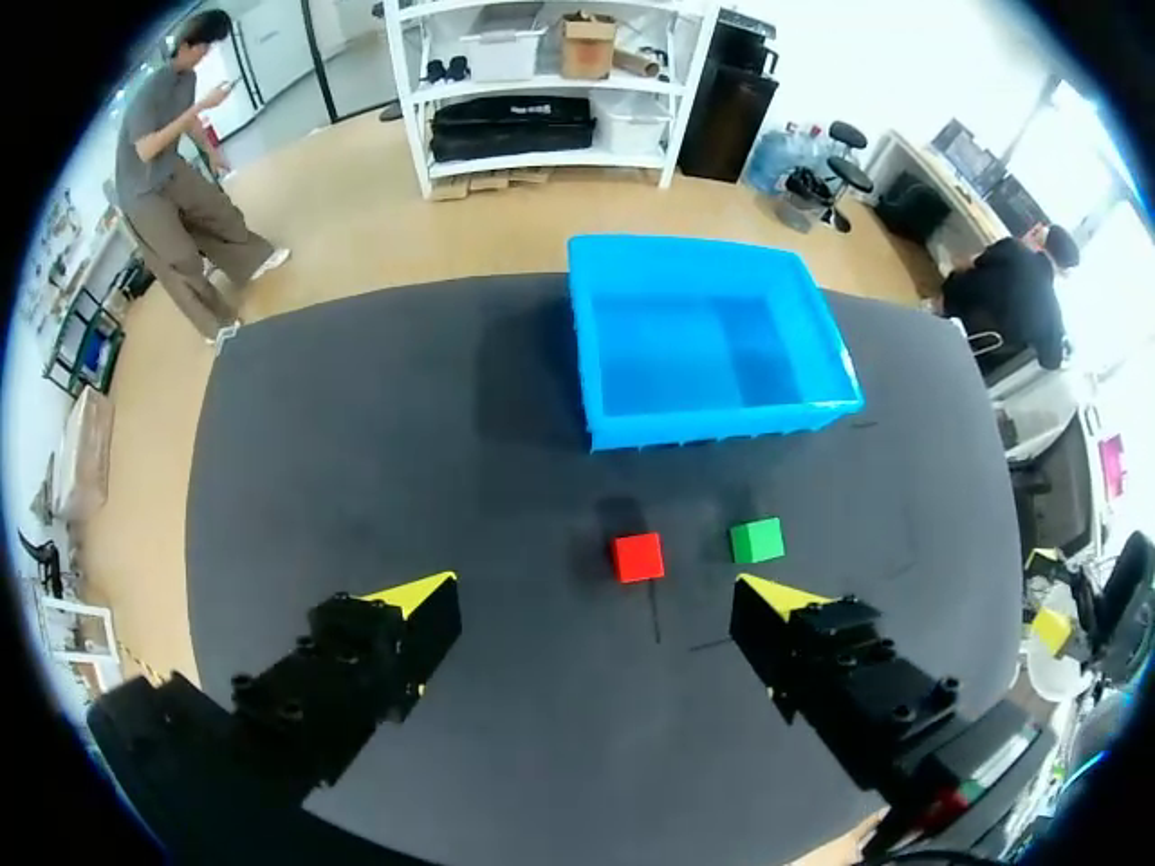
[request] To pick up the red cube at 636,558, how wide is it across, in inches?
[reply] 1.4 inches.
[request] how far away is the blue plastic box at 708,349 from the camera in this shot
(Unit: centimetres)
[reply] 33.2 centimetres.
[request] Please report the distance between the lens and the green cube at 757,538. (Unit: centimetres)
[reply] 25.4 centimetres.
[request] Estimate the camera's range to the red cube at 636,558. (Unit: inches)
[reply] 9.5 inches.
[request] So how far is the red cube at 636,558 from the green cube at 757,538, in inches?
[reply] 3.6 inches.
